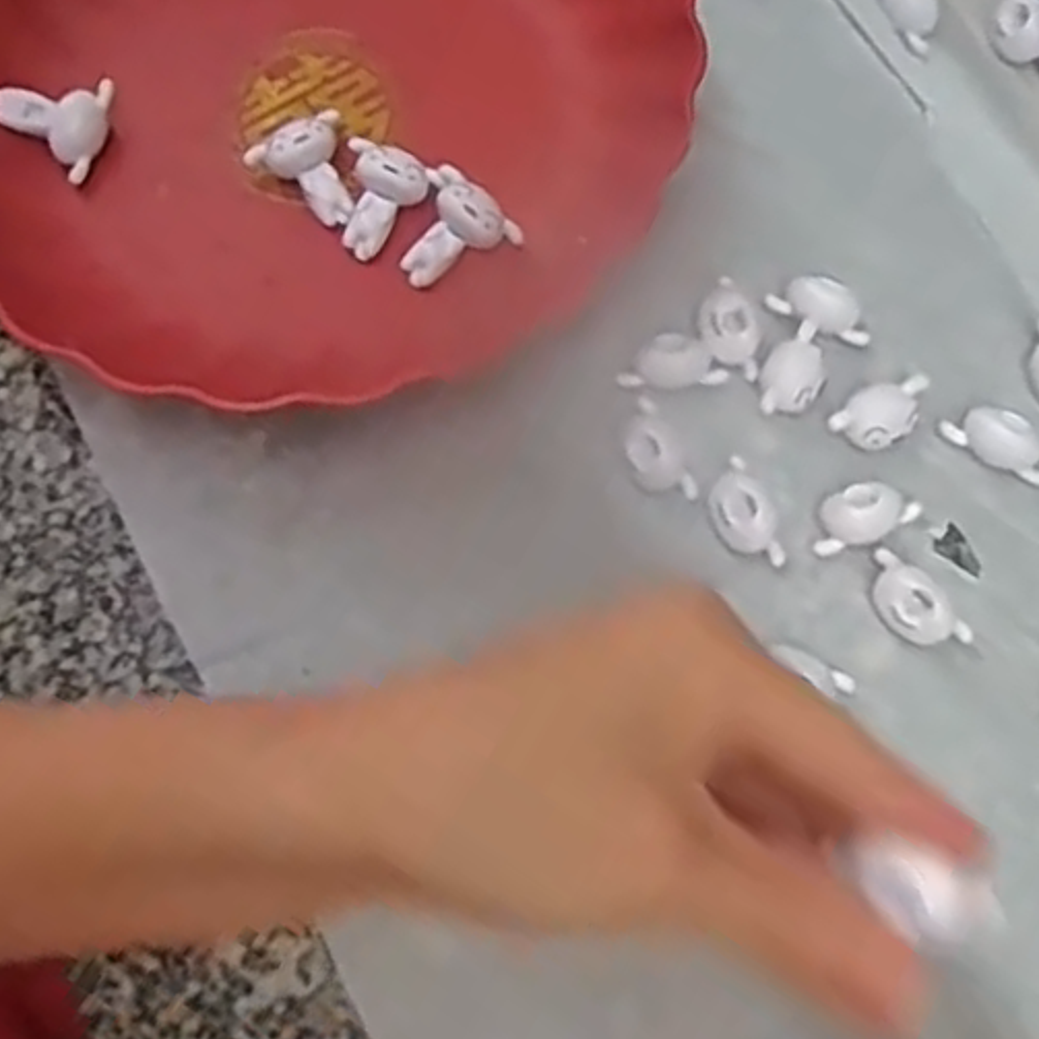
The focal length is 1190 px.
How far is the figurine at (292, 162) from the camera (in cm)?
39.2
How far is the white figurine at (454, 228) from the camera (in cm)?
38.8
